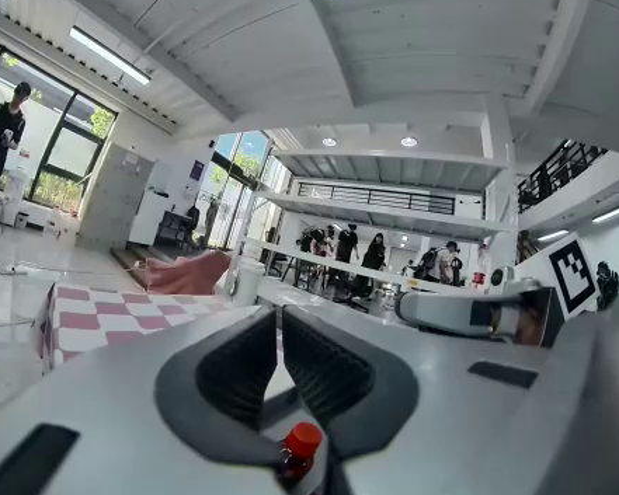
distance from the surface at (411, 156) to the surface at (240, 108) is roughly 2.68 m
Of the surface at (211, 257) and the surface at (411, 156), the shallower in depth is the surface at (411, 156).
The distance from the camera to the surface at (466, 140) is 3.52 m.
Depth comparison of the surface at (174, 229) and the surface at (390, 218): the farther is the surface at (174, 229).
